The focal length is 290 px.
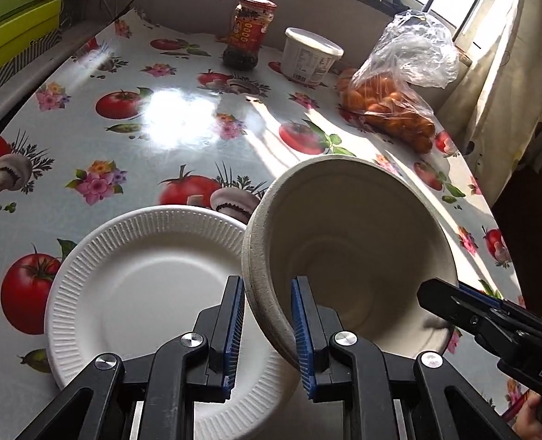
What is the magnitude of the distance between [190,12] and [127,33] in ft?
0.62

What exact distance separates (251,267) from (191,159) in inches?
8.05

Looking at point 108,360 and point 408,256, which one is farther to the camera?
point 408,256

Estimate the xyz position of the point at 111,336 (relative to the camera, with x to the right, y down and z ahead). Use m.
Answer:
(-0.108, 0.081, 0.160)

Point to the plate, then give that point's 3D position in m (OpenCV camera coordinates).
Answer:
[142, 286], at (-0.093, 0.049, 0.188)

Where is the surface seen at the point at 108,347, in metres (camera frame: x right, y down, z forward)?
(-0.109, 0.087, 0.154)

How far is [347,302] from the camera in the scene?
17.7cm

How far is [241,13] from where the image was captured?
1.243 ft

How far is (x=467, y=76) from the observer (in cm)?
61.9

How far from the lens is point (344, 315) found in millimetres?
173

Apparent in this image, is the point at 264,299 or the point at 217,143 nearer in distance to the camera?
the point at 264,299

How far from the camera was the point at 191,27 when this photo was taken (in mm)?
549

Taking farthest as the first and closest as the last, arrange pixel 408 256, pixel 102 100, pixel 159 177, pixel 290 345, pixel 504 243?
pixel 504 243
pixel 102 100
pixel 159 177
pixel 408 256
pixel 290 345

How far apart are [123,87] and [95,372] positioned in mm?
388

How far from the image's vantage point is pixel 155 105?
0.33 m

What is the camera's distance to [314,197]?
167 millimetres

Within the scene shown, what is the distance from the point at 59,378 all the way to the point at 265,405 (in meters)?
0.13

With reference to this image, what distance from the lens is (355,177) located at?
0.556 feet
